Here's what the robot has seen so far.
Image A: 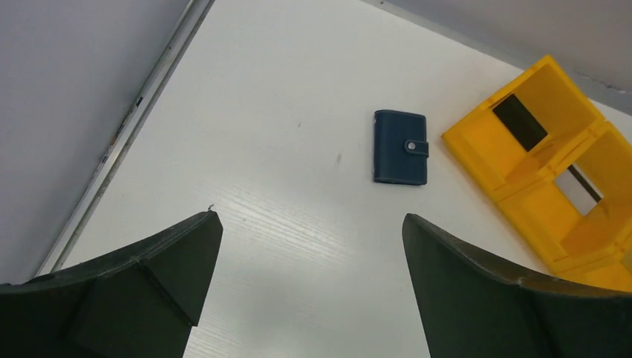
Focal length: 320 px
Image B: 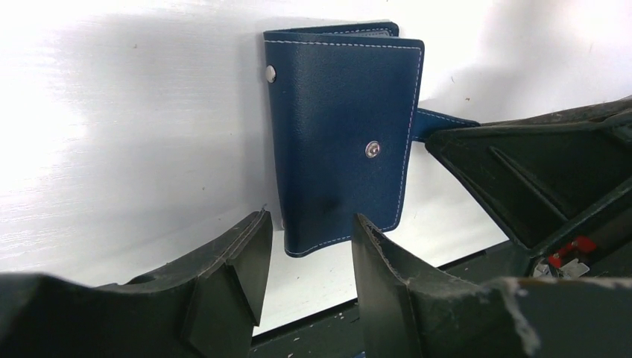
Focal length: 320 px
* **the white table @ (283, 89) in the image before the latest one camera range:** 46.9 centimetres.
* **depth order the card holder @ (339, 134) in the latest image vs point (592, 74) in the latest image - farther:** Point (592, 74) in the latest image.
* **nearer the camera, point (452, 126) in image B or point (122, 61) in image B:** Point (122, 61) in image B.
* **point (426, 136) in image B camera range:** 18.8 centimetres.
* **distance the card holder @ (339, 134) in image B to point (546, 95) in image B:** 21.0 centimetres.
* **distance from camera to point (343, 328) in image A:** 40.7 centimetres.
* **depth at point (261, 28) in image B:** 13.2 centimetres.
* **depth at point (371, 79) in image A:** 49.1 centimetres.
